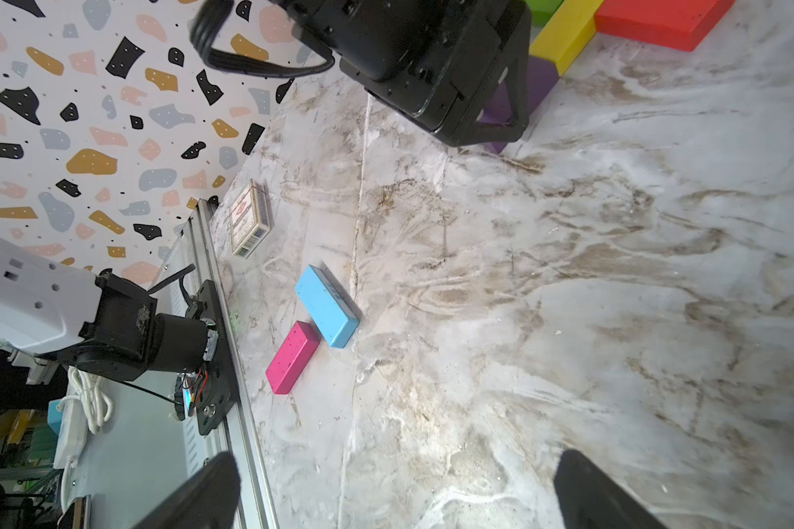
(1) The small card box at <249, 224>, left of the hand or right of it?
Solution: left
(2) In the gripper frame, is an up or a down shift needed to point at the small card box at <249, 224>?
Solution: down
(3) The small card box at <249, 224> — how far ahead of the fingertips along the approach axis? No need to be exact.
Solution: 34 centimetres
